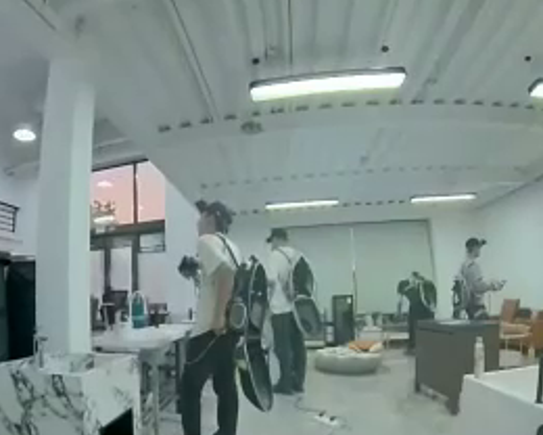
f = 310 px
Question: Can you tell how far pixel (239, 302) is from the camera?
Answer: About 5.8 ft.

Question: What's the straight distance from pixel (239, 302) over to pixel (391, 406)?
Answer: The distance is about 6.9 ft.

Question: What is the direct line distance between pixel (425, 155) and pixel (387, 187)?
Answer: It comes to 2.9 ft.

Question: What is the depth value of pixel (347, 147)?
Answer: Pixel (347, 147) sits about 14.4 ft away.

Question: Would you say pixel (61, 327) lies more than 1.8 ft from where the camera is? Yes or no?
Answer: yes

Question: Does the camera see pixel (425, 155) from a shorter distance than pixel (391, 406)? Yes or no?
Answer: no

